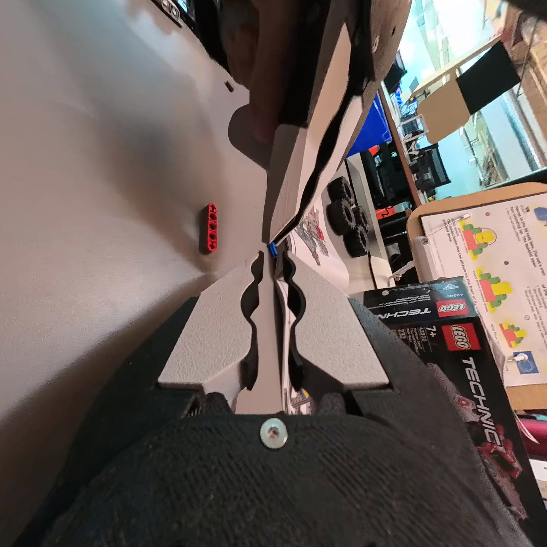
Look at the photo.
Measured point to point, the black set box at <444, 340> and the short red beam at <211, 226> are 29.8 cm apart.
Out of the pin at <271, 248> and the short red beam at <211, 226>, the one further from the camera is the short red beam.
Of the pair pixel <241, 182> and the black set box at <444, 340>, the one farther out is the black set box at <444, 340>.
